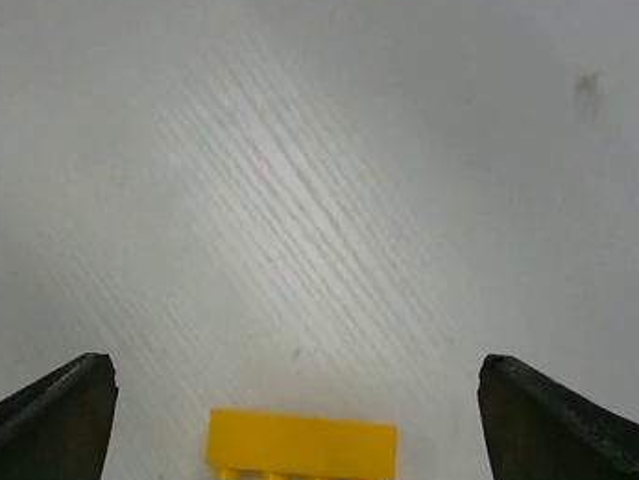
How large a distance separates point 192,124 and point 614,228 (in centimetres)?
18.1

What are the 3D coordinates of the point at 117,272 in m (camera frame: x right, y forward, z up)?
(-0.079, 0.283, -0.013)

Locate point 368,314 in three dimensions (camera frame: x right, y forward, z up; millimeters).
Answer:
(19, 287, -30)

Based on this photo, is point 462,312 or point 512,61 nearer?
point 462,312

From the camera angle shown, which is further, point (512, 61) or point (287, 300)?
point (512, 61)

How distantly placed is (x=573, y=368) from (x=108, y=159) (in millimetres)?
205

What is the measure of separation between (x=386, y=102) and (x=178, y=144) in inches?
3.59

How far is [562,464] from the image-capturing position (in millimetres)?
101

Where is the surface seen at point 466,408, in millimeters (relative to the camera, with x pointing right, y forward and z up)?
(56, 278, -65)

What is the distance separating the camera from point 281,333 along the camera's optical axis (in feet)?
0.922

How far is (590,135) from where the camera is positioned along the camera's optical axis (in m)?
0.321

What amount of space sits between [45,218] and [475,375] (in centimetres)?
18.1

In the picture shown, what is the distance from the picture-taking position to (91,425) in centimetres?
13.3

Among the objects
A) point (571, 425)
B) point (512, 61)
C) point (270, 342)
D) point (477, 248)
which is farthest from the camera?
point (512, 61)

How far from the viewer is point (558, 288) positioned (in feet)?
0.975

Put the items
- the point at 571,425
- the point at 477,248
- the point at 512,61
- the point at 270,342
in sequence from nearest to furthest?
the point at 571,425 < the point at 270,342 < the point at 477,248 < the point at 512,61

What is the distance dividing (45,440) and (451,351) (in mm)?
200

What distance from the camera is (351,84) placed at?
12.57 inches

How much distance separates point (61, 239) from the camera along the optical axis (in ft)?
0.936

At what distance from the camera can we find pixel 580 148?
319 millimetres

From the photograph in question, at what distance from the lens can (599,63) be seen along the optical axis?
0.334m

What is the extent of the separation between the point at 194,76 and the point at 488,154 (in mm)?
130
